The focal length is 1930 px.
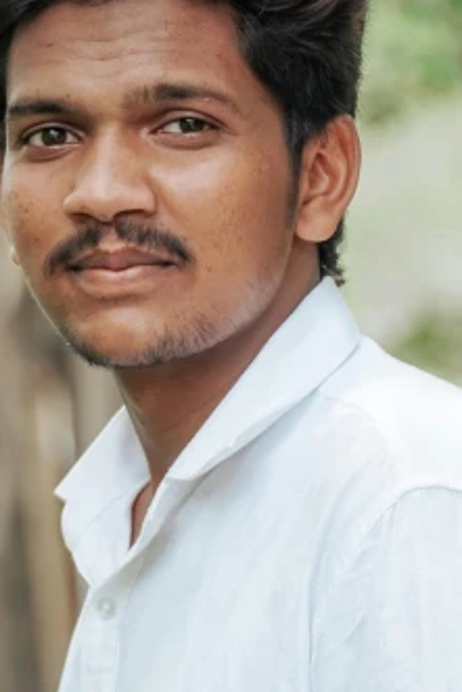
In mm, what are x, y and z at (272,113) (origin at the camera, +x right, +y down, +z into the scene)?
(49, -273, 2304)

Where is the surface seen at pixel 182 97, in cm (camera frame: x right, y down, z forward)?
(-5, -28, 222)

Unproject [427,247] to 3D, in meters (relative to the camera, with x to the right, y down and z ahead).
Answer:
(1.98, -0.99, 19.61)

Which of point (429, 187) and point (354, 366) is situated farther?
point (429, 187)

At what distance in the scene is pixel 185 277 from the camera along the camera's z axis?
222 centimetres

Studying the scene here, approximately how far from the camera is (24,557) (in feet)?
33.9

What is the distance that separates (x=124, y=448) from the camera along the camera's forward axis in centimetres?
256

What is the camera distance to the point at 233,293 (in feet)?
7.36

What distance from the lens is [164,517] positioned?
2202 millimetres

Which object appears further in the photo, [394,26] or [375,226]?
[375,226]

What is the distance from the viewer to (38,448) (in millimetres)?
8363

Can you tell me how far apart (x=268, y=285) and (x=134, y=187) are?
20 cm

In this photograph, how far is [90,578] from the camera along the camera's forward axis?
2353mm

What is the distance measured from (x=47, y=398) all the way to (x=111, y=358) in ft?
19.0

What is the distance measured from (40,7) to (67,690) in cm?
82

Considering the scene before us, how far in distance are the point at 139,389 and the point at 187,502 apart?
206 mm

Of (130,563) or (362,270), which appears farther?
(362,270)

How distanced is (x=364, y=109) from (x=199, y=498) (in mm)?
5548

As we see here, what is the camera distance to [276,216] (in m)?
2.29

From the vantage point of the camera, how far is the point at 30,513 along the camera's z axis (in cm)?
871

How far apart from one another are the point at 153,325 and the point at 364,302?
17470 millimetres

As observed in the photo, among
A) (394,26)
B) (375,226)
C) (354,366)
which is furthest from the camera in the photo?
(375,226)

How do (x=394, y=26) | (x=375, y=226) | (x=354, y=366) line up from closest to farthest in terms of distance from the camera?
(x=354, y=366)
(x=394, y=26)
(x=375, y=226)
